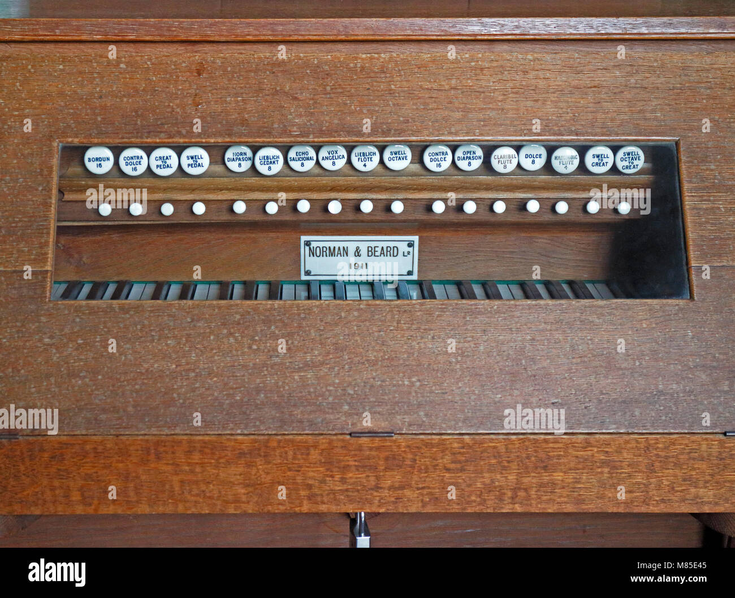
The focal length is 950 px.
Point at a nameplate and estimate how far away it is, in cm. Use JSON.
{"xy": [359, 258], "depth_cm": 103.4}
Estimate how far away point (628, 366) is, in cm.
94.4
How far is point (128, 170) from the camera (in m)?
0.983
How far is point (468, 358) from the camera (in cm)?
94.7
